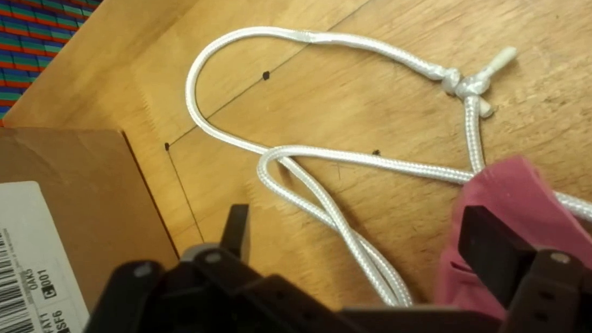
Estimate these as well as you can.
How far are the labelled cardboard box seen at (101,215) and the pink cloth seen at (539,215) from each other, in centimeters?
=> roughly 24.4cm
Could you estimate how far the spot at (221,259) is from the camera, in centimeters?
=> It's 11.3cm away.
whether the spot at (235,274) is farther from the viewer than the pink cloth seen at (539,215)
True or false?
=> false
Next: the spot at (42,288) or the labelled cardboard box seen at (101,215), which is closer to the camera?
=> The spot at (42,288) is closer.
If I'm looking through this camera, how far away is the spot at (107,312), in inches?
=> It's 3.5in away.
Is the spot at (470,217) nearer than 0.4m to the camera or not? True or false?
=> true
